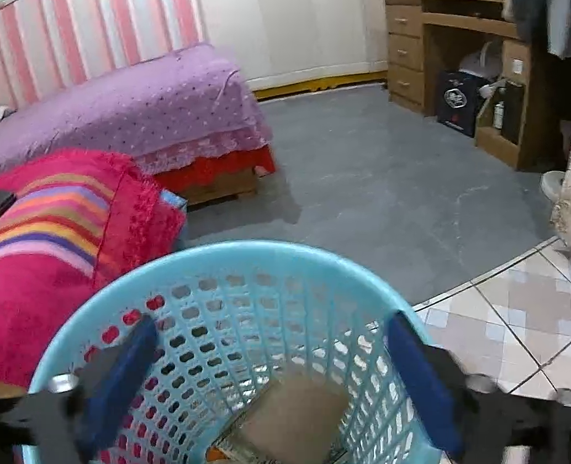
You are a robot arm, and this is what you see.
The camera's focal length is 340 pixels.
From the viewpoint of this photo, the spot at pixel (313, 204) is 1.2 metres away.
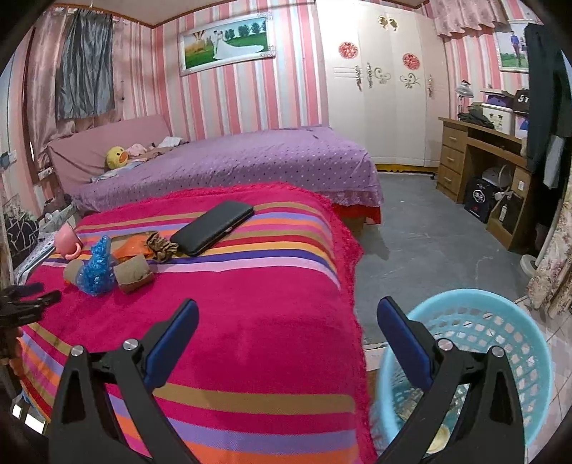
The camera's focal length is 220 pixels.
From the viewpoint of this photo, the spot at pixel (261, 116) is 2.6 metres away.
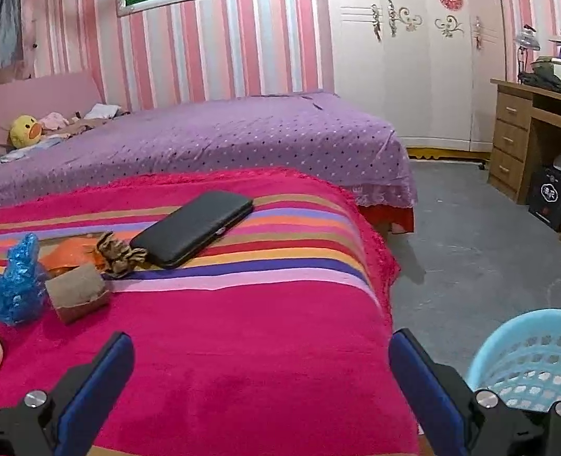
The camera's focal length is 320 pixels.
From the viewpoint of this photo, the spot at pixel (416, 294) is 1.0 metres away.
